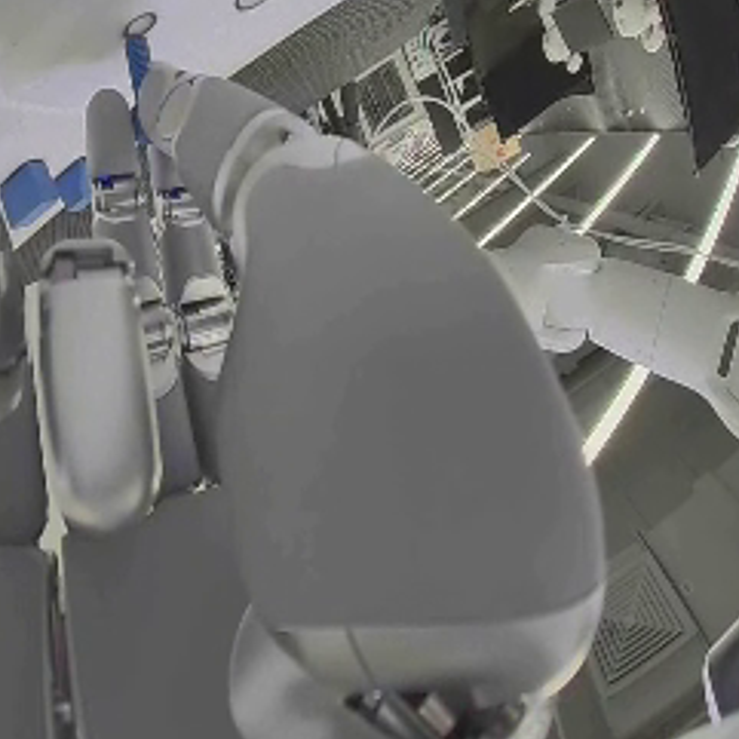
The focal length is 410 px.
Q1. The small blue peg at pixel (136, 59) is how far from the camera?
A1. about 0.094 metres

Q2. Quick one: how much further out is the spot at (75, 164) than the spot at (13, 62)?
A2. about 0.086 metres

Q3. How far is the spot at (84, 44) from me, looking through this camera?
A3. about 0.083 metres

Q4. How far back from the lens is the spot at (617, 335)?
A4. about 0.456 metres

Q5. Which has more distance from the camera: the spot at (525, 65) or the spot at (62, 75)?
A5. the spot at (525, 65)

